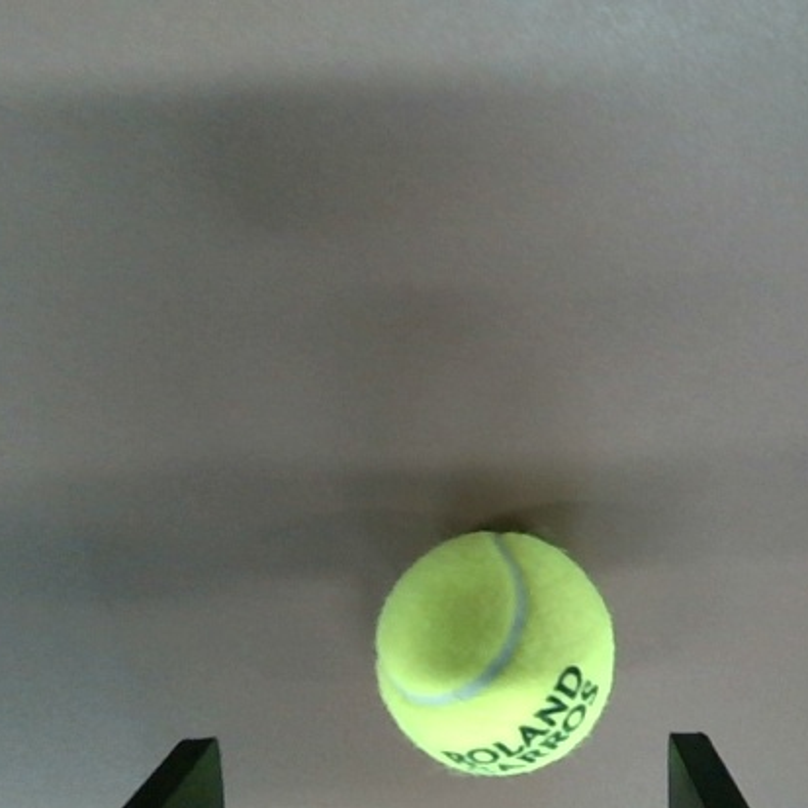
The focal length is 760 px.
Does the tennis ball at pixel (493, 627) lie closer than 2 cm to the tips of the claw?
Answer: No.
